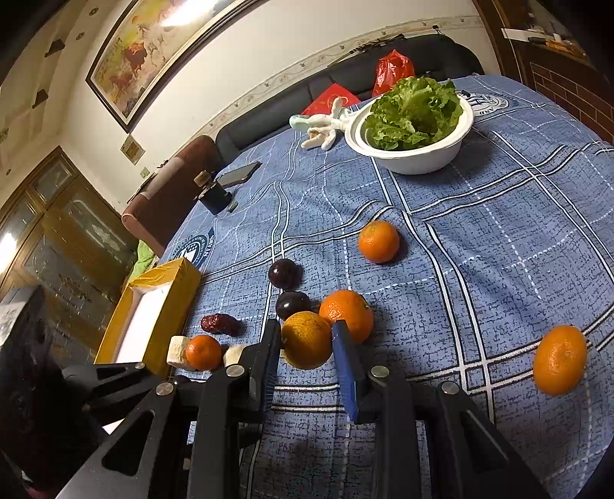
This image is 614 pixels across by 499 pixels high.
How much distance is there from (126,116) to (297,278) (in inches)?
101.01

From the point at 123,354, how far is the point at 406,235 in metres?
0.479

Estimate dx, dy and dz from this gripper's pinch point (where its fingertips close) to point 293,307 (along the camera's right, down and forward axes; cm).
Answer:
(-0.9, -0.4, 5.1)

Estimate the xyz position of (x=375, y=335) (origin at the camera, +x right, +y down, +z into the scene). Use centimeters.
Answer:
(4.9, 4.8, 14.9)

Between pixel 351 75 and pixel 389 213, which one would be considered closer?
pixel 389 213

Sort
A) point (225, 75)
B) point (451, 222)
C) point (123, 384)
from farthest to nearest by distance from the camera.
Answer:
1. point (225, 75)
2. point (451, 222)
3. point (123, 384)

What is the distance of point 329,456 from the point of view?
10.8cm

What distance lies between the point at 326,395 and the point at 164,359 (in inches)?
8.18

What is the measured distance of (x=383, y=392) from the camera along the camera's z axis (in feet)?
0.221

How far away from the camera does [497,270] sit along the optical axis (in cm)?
11.1

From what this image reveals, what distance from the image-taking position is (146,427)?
0.160 feet

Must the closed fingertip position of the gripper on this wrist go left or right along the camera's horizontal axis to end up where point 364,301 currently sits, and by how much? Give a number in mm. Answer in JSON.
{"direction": "right", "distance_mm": 37}

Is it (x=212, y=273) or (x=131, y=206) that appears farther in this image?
(x=131, y=206)

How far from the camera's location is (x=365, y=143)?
223 millimetres

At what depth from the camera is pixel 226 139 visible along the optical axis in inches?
56.81

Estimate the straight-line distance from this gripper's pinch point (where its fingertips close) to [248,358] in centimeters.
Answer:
4.7

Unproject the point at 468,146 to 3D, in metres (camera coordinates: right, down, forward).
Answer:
(0.189, -0.136, 0.195)

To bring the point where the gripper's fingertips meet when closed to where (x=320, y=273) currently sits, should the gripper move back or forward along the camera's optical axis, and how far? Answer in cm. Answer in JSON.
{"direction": "forward", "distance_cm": 7.7}

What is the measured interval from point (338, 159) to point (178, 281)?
0.290m

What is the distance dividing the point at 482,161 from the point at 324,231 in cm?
19.3

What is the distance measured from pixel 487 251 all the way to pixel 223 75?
1881mm

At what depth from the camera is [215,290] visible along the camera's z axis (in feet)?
0.946

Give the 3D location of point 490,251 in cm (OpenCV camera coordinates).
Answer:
(13.6, -1.0, 13.2)

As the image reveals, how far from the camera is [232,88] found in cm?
131.0

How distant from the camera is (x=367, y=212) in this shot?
20.4 centimetres

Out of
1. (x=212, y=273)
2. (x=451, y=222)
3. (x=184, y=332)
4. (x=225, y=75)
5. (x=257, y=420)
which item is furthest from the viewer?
(x=225, y=75)

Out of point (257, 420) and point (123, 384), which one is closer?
point (257, 420)
